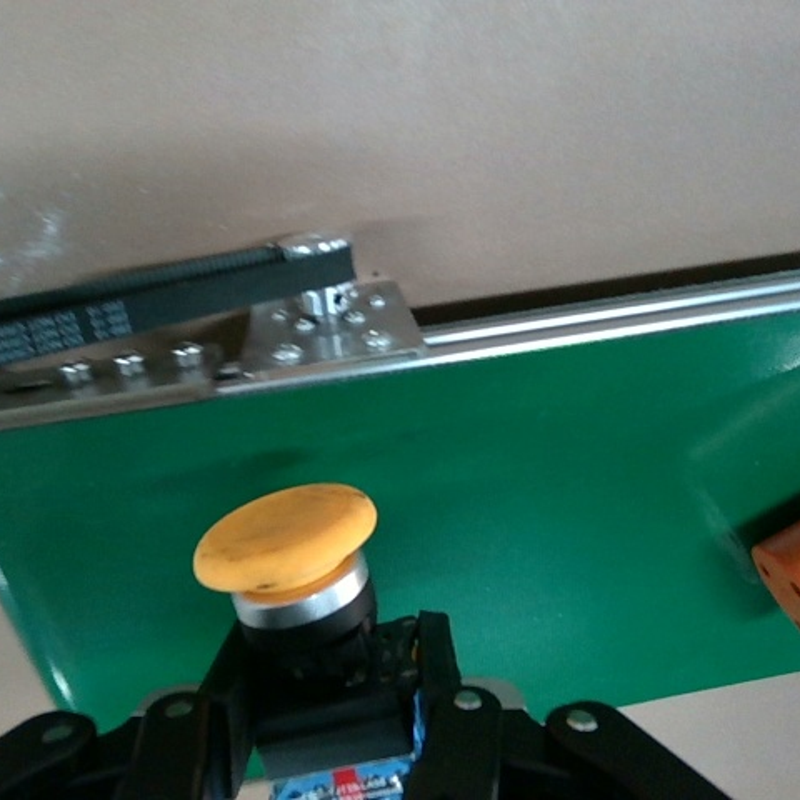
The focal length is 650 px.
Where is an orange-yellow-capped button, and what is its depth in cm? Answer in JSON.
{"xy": [282, 542], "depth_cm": 12.5}
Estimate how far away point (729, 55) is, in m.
0.208
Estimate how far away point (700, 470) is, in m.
0.194
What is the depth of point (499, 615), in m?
0.207
